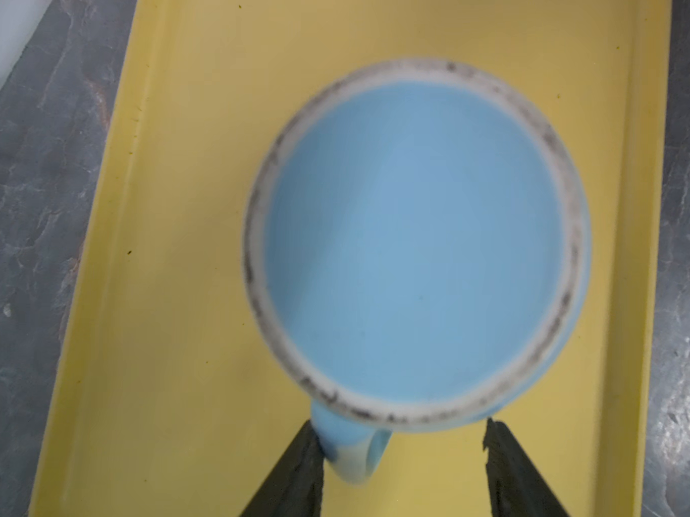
Camera-wise, the spot at 593,136 or the spot at 96,299, which is closer? Answer: spot at 593,136
Depth estimate for the spot at 151,153, please. Give it in cm. Round it. Answer: 21
Say how far the spot at 78,104 is from the spot at 315,447. Give it in cm. Round it. Answer: 26
Using depth, how far is the spot at 96,299 from the spot at 593,136? Give it in cm. Round it. Answer: 26
Distance, the spot at 11,253 to the spot at 151,153? Give it in cm. Round it. Answer: 11
Which object lies further away from the lens, the spot at 11,253 or the spot at 315,447? Answer: spot at 11,253
